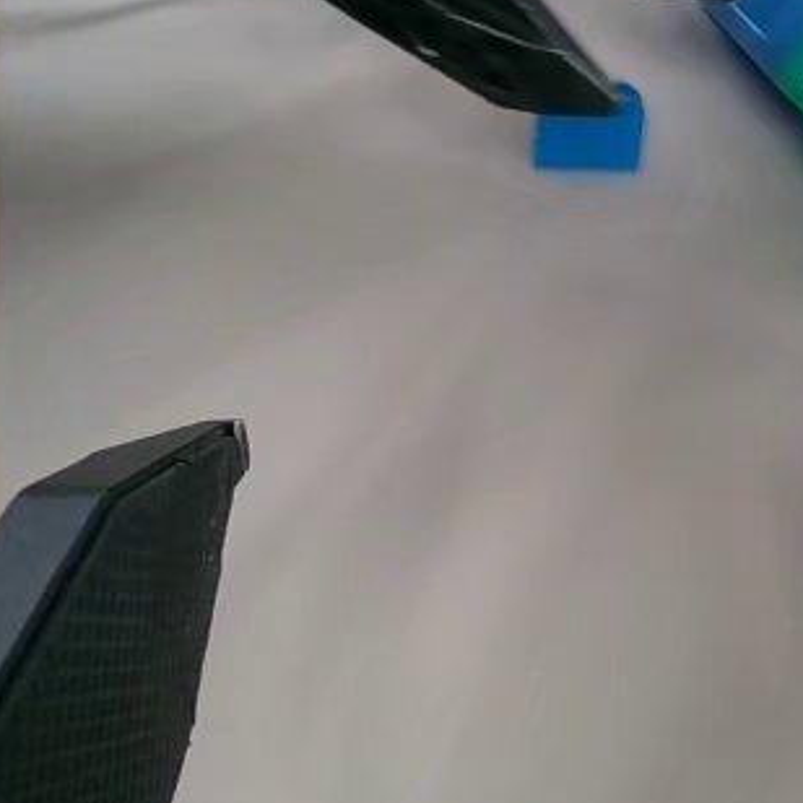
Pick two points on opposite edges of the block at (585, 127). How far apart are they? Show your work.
Real size ≈ 3.2 cm
Opposite edges: (534, 127), (648, 127)
Size in the image = 648 − 534 = 114 px
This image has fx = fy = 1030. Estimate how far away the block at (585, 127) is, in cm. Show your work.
Depth = focal length × real size / size in the image = 1030 × 3.2 / 114 = 28.9 cm
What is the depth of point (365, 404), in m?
0.222
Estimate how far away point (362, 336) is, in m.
0.237
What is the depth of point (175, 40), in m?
0.332
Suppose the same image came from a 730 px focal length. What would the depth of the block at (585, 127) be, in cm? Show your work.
Depth = focal length × real size / size in the image = 730 × 3.2 / 114 = 20.5 cm
